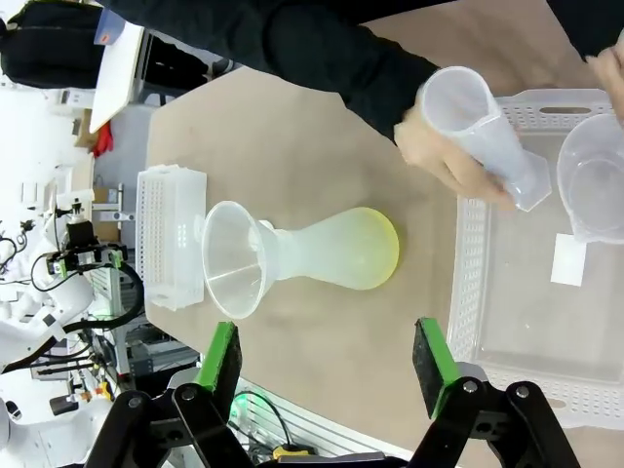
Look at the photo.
- If you measured from the camera, would the flask near (321, 255) or the surface at (19, 173) be closer? Use a full sentence.
- Comparing how far the flask near (321, 255) and the surface at (19, 173) are from the camera, the nearer is the flask near (321, 255).
- If you measured from the camera, would the surface at (473, 382) or the surface at (22, 360) be closer? Use a full sentence.
- Comparing how far the surface at (473, 382) and the surface at (22, 360) are from the camera, the nearer is the surface at (473, 382).
- If you measured from the camera, would the surface at (404, 391) or the surface at (247, 431) be closer? Use a full sentence.
- Comparing how far the surface at (404, 391) and the surface at (247, 431) are from the camera, the nearer is the surface at (404, 391).
- If you measured from the camera, would the surface at (12, 212) or the surface at (26, 361) be closer? Use a full sentence.
- Comparing how far the surface at (12, 212) and the surface at (26, 361) are from the camera, the nearer is the surface at (26, 361).
